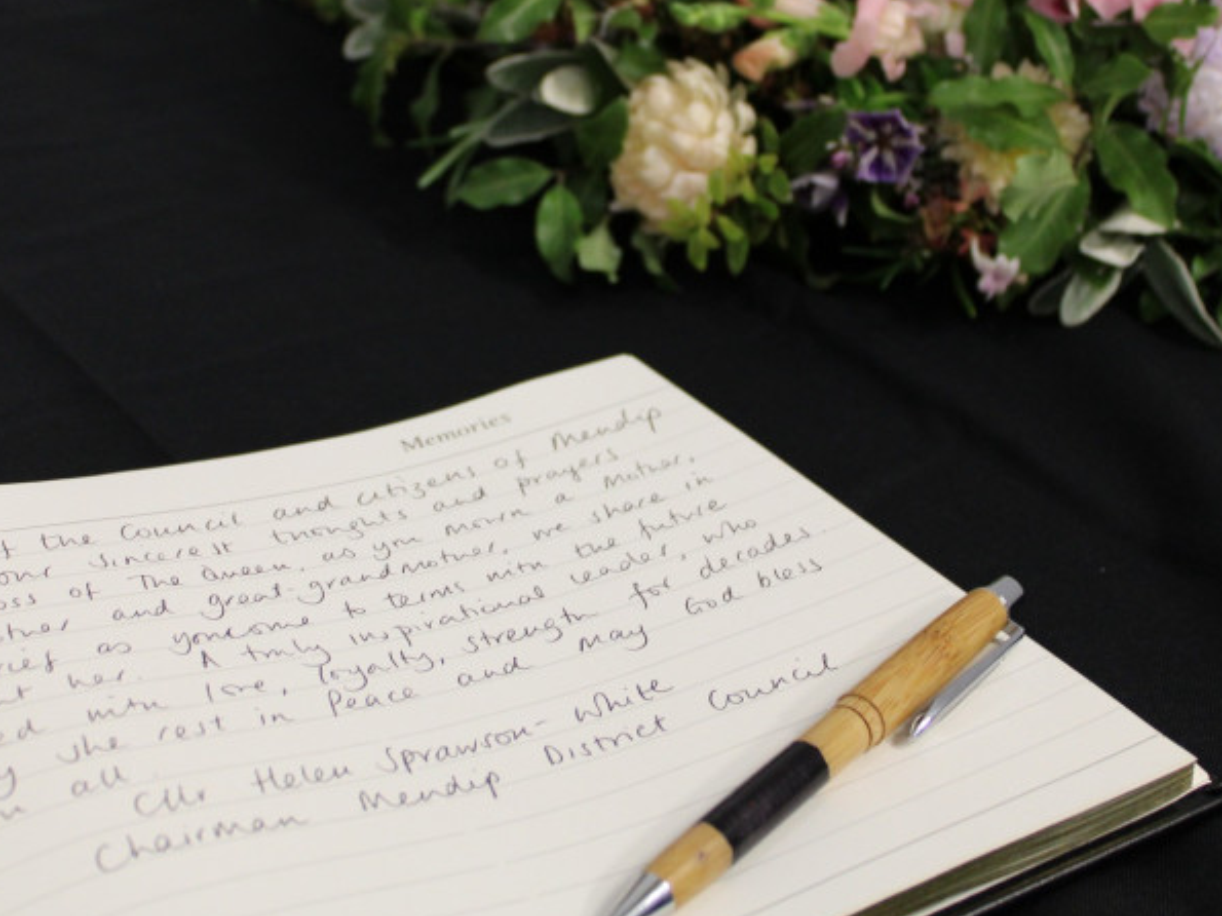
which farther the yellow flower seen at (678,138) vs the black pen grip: yellow flower
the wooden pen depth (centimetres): 54
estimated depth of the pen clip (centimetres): 57
